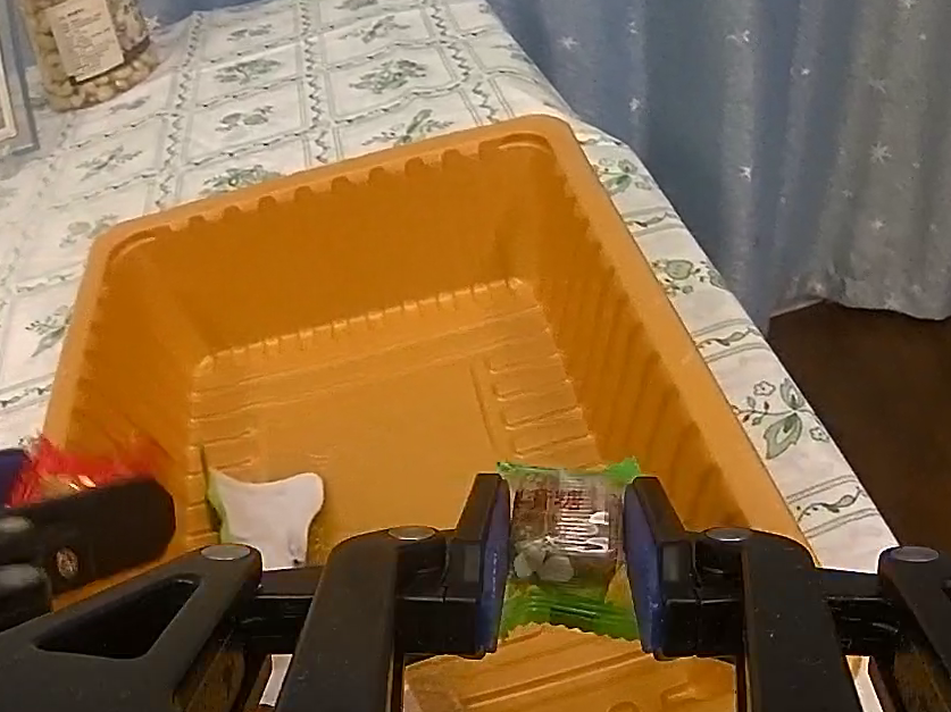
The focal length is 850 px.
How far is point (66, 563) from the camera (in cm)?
13.0
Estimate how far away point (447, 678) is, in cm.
23.6
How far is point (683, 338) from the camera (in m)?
0.25
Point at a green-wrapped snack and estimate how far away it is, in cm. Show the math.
Location: (564, 532)
Endpoints: (568, 628), (569, 470)
Apparent span = sqrt((569 - 568)**2 + (628 - 470)**2) = 158 px
Actual span ~ 2.6 cm
Depth = focal length * actual span / apparent span = 850 * 2.6 / 158 = 14.0 cm
